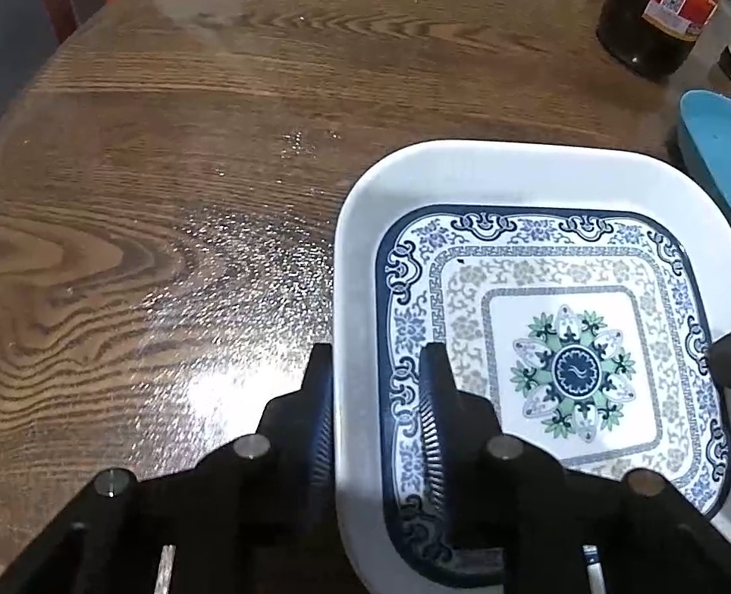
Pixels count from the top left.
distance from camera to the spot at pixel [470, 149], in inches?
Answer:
5.7 in
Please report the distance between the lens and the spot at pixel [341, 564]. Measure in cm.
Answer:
11.6 cm
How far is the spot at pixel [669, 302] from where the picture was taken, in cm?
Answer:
13.8 cm
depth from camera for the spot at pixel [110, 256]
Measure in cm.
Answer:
14.9 cm
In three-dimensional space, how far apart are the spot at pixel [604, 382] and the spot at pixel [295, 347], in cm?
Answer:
9.6 cm
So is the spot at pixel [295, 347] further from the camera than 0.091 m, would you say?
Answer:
Yes
